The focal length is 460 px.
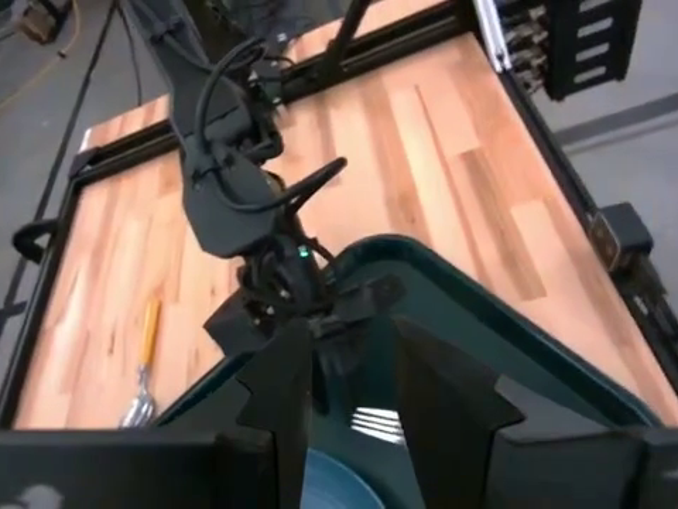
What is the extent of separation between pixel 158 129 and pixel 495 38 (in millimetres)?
576

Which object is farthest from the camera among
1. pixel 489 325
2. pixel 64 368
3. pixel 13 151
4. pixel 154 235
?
pixel 13 151

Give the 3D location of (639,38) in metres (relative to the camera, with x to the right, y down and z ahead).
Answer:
(1.062, -0.765, 1.696)

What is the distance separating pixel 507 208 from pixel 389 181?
0.149 meters

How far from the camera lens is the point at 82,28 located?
387.5cm

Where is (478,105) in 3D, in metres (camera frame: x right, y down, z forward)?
(0.180, -0.194, 0.609)

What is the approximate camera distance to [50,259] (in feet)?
2.350

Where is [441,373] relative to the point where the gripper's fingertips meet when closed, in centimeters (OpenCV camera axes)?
(1.4, -0.1, -3.3)

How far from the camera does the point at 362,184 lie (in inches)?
23.61

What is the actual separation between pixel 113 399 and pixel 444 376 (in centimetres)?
57.3

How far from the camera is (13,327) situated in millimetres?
2029

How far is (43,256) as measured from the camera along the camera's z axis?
73.0 centimetres

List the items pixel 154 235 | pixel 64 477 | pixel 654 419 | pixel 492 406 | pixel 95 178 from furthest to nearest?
pixel 95 178
pixel 154 235
pixel 654 419
pixel 492 406
pixel 64 477

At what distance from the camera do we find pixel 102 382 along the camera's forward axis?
1.836 feet

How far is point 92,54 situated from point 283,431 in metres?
4.252

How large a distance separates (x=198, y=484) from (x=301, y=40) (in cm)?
89.8

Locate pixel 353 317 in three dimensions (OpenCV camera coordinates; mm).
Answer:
(10, 46, 339)

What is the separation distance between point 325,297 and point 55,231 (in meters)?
0.615

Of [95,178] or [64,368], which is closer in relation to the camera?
[64,368]

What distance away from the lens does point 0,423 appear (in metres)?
0.558

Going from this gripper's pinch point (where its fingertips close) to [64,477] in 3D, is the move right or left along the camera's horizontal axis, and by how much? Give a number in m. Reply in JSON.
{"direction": "left", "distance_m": 0.024}

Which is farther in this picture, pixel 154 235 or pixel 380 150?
pixel 154 235

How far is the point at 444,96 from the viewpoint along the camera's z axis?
0.639 meters

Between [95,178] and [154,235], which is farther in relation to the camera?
[95,178]

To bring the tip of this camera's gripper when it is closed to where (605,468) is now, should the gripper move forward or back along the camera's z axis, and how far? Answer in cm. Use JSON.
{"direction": "back", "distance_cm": 6.9}

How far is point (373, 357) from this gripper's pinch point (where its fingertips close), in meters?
0.364

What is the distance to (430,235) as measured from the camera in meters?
0.522
